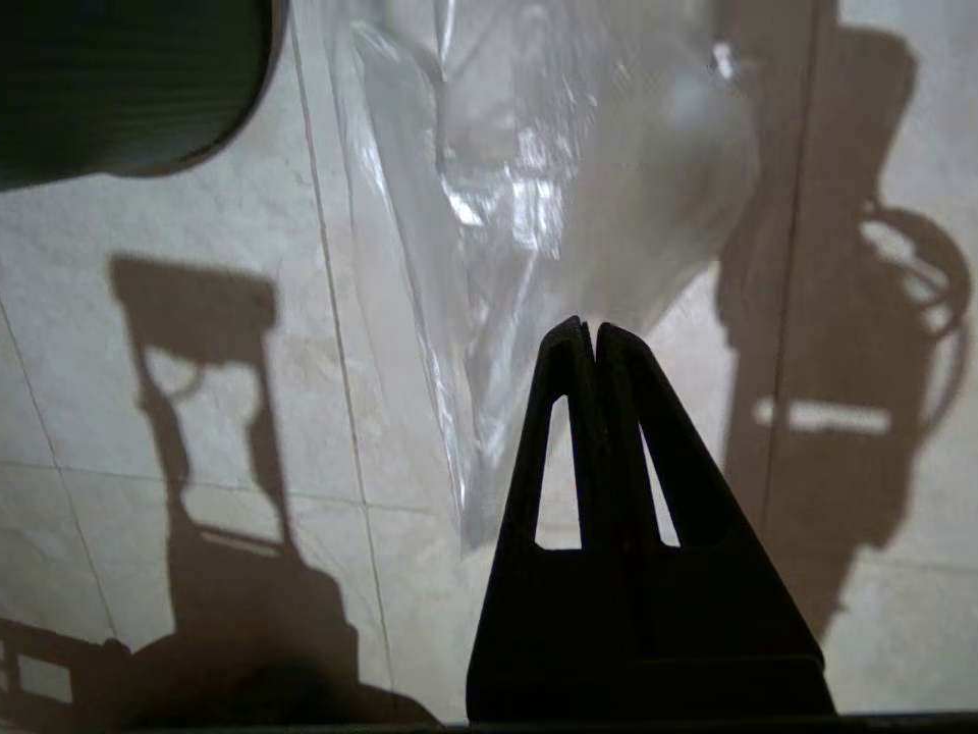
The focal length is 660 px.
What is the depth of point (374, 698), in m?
0.614
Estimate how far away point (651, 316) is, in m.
0.416
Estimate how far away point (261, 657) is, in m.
0.629
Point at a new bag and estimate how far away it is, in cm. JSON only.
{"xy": [545, 172], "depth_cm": 39.0}
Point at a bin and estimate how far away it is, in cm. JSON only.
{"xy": [46, 93], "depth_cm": 27.8}
